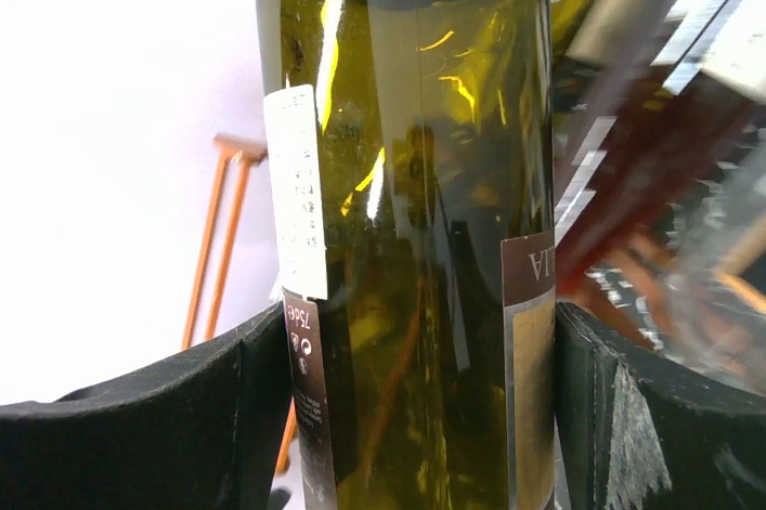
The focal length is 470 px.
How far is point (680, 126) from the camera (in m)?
0.20
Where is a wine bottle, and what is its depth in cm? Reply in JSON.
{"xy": [410, 109], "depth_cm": 9.3}
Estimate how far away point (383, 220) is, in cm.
9.7
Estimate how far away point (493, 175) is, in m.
0.10
